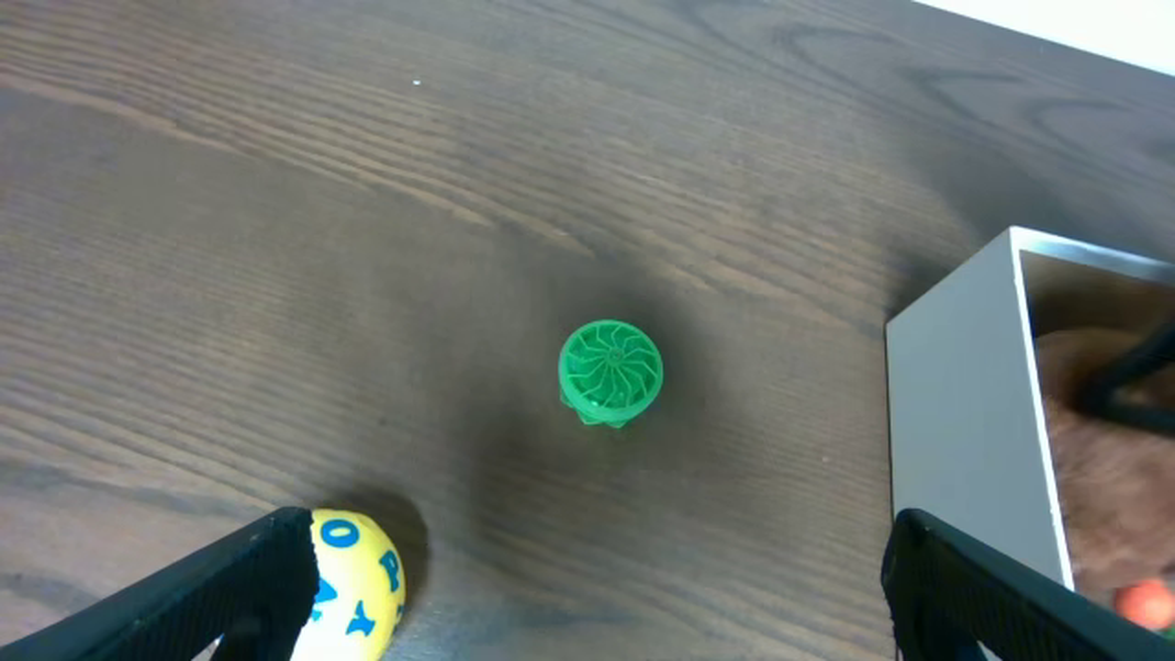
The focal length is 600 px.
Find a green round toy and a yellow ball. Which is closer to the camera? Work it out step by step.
Green round toy: at (610, 357), depth: about 29.5 cm
Yellow ball: at (357, 614), depth: about 20.6 cm
Compare the depths: 20.6 < 29.5
Answer: yellow ball
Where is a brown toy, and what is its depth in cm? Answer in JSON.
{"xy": [1111, 458], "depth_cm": 25.0}
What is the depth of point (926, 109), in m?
0.45
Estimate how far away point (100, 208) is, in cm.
32.2
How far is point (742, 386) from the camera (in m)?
0.33
